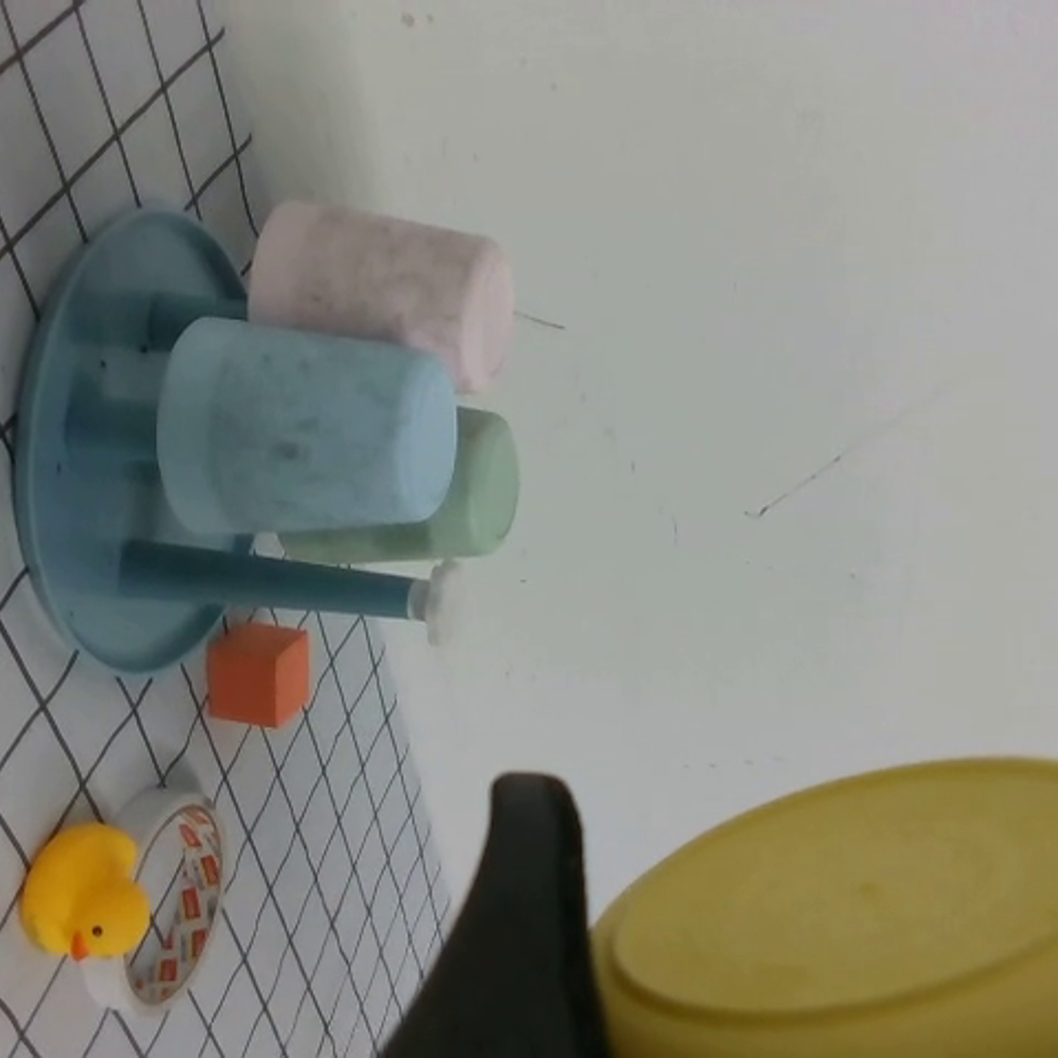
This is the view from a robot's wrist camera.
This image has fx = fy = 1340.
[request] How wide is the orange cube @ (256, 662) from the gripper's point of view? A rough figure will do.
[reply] 2 in
